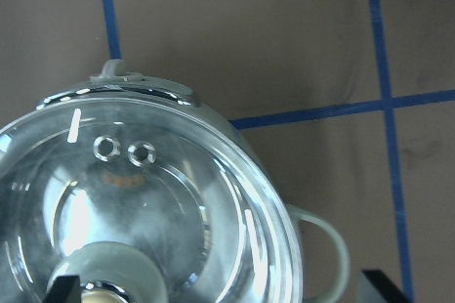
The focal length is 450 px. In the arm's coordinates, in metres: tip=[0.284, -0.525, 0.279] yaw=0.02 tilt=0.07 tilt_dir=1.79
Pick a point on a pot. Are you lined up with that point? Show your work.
Pot: pixel (122, 187)
Where the gripper would land: (202, 189)
Error right in the image ~ -0.061 m
Error up in the image ~ -0.001 m
Image right, in the arm's axes = (cos(yaw), sin(yaw)) = (cos(0.02), sin(0.02)) = (1.000, 0.020)
Image up, in the arm's axes = (-sin(yaw), cos(yaw)) = (-0.020, 1.000)
Move = error right * image right + error up * image up = -0.061 * (1.000, 0.020) + (-0.001) * (-0.020, 1.000) = (-0.061, -0.002) m
Target = tip + move = (0.284, -0.525) + (-0.061, -0.002) = (0.223, -0.527) m
Distance to move = sqrt((-0.061)**2 + (-0.002)**2) = 0.061 m
Lined up (within 0.02 m)? 0.061 >= 0.02, so no
